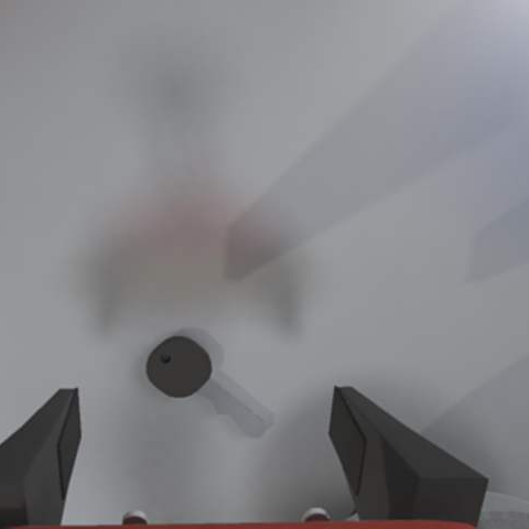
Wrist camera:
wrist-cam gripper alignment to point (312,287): 3.8cm right, then 2.7cm up.
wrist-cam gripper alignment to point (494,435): 11.4cm right, then 3.6cm down.
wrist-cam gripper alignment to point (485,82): 8.7cm right, then 9.3cm up.
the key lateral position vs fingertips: 0.2cm left.
